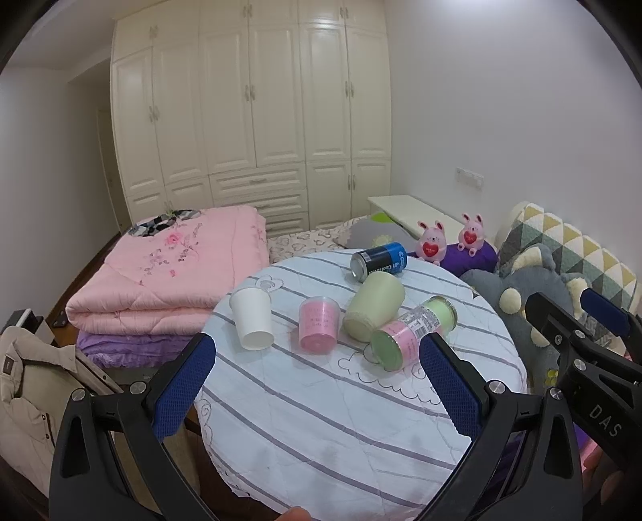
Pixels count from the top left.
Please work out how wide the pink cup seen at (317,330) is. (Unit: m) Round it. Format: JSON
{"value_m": 0.06}
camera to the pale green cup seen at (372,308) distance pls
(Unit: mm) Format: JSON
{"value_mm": 359}
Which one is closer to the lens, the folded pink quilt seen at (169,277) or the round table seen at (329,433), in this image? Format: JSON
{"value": "round table"}
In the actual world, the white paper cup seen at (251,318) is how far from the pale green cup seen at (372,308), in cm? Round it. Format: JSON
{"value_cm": 18}
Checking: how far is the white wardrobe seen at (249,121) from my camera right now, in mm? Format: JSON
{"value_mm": 1625}
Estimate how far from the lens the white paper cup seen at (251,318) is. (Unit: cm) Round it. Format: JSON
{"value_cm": 35}
